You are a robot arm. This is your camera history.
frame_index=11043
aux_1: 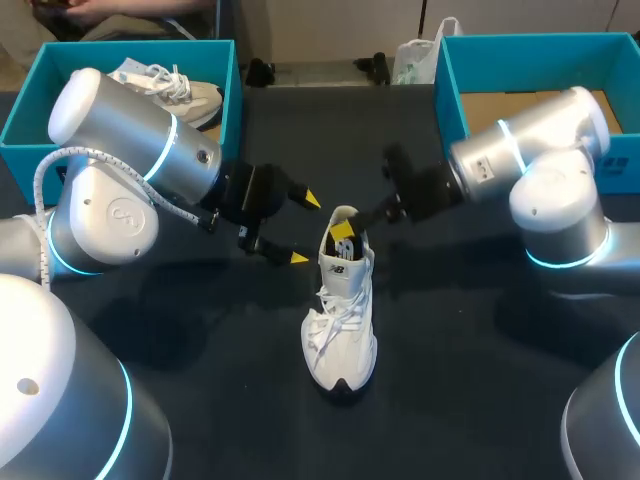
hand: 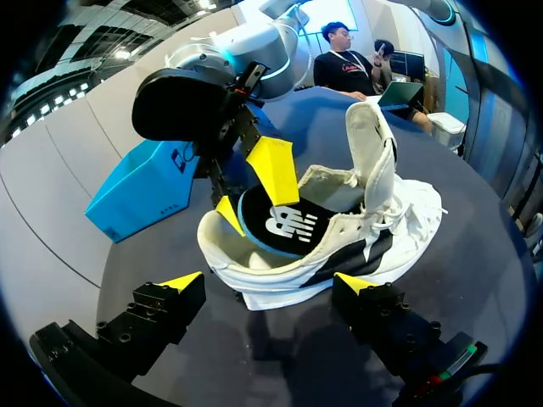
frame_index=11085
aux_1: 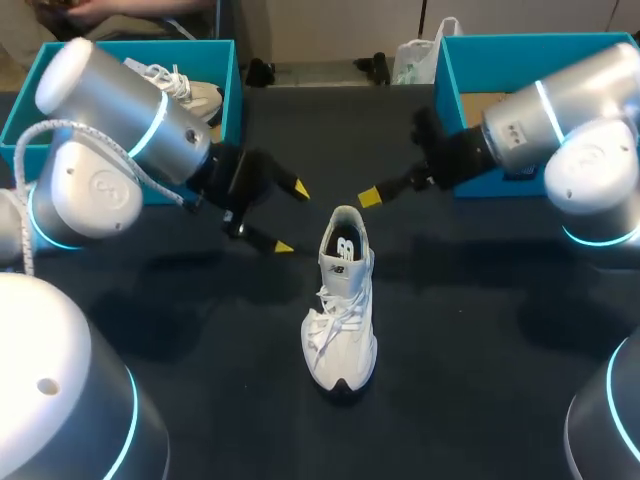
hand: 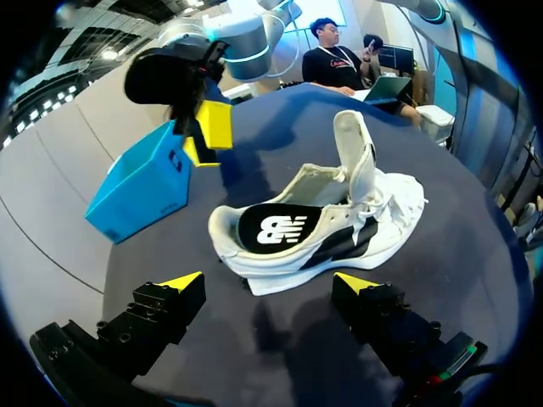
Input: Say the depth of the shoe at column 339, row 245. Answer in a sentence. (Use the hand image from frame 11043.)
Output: The shoe at column 339, row 245 lies at roughly 121 mm from the camera.
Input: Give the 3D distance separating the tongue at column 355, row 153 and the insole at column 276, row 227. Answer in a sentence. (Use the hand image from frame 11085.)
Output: The Euclidean distance from the tongue at column 355, row 153 to the insole at column 276, row 227 measures 107 mm.
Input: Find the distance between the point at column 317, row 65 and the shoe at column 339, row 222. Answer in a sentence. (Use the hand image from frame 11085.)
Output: In the real scene, the point at column 317, row 65 and the shoe at column 339, row 222 are separated by 1436 mm, point to point.
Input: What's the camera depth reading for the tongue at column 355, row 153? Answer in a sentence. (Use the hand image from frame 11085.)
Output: The distance from the camera to the tongue at column 355, row 153 is 141 mm.
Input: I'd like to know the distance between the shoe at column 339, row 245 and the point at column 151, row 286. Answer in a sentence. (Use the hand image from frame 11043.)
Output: A string stretched from the shoe at column 339, row 245 to the point at column 151, row 286 would measure 121 mm.
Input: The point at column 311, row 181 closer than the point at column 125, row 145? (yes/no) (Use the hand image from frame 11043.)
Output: Yes
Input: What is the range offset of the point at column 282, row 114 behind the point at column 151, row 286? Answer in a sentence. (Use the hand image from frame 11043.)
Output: The extra depth of the point at column 282, row 114 over the point at column 151, row 286 is 534 mm.
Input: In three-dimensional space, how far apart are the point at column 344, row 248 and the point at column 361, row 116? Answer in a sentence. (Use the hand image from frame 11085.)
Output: The point at column 344, row 248 and the point at column 361, row 116 are 124 mm apart.
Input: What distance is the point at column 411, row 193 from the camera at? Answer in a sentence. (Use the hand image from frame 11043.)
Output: The point at column 411, row 193 has a depth from the camera of 140 mm.
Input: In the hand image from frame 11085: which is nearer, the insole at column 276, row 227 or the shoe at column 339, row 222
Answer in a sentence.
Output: The insole at column 276, row 227 and the shoe at column 339, row 222 differ in depth, and the closer of them is the shoe.
